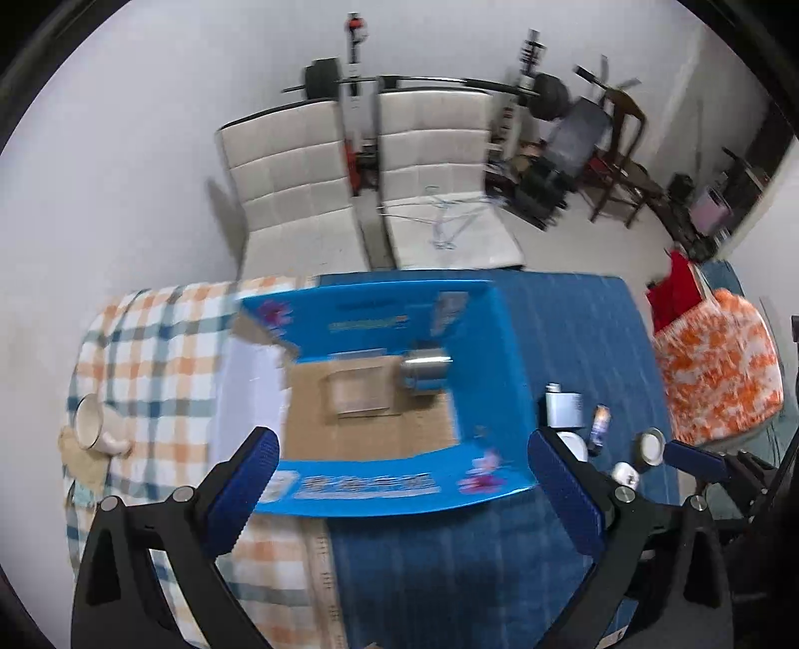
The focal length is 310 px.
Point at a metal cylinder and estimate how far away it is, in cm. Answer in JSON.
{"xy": [423, 368], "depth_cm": 35.4}
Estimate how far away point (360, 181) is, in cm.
161.3
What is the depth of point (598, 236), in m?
1.573
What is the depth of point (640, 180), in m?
1.291
